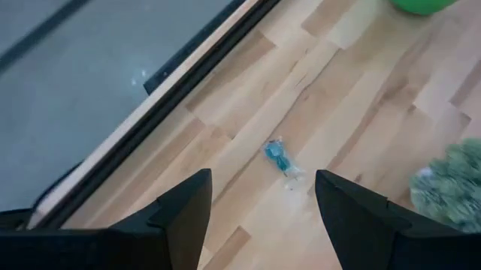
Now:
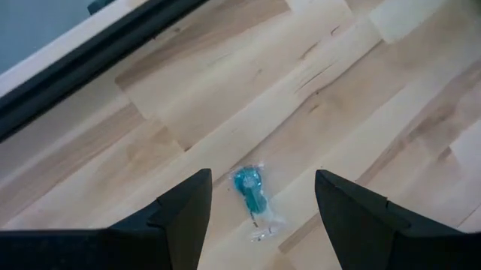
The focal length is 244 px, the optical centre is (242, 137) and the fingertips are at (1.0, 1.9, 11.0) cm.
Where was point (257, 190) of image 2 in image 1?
[282, 155]
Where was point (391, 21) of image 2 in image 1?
[342, 36]
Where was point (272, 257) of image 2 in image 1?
[303, 201]
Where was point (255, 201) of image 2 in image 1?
[283, 161]
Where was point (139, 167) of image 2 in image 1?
[207, 153]
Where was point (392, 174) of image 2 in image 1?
[377, 128]
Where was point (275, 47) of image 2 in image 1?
[272, 68]
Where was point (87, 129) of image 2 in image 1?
[174, 137]
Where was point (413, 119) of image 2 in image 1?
[378, 92]
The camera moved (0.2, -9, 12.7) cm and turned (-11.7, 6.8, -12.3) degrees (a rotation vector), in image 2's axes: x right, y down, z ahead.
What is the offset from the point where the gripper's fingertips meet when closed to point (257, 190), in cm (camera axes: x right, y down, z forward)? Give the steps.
Match in image 1: (282, 155)
Lens distortion: small
Without the rotation = (282, 155) rotated by (11.7, -6.8, 12.3) degrees = (254, 110)
Parallax in y = 110 − 190 = -80 px
Pixels from centre = 110 − 137 = -27 px
Depth = (focal length × move down − pixels from centre × move ahead) / parallax = (244 × (-9) − (-27) × 12.7) / (-80) = (-2196 − (-342.9)) / (-80) = -1853.1 / (-80) = 23.2 cm
Right of the camera = (x − centre x) × depth / focal length = (257 − 242) × 23.2 / 244 = 1.4 cm
Down from the camera = (y − centre y) × depth / focal length = (190 − 137) × 23.2 / 244 = 5.0 cm
Offset = (right, down, depth) − fingertips = (1.4, 5.0, 23.2) − (1.0, 1.9, 11.0) = (0.4, 3.1, 12.2) cm
Between the fingers? no
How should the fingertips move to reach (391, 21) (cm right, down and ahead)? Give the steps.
Match in image 1: (342, 36)
Lens distortion: small
Without the rotation = (342, 36) rotated by (11.7, -6.8, 12.3) degrees = (343, 2)
Parallax in x = 343 − 391 = -48 px
Pixels from centre = 343 − 242 = 101 px
Depth = (focal length × move right − pixels from centre × move ahead) / parallax = (244 × 0.2 − 101 × 12.7) / (-48) = (48.8 − 1282.7) / (-48) = -1233.9 / (-48) = 25.7 cm
Right of the camera ≈ 15.9 cm
Down from the camera ≈ -12.3 cm
Offset = (right, down, depth) − fingertips = (15.9, -12.3, 25.7) − (1.0, 1.9, 11.0) = (14.9, -14.2, 14.7) cm
Between the fingers? no
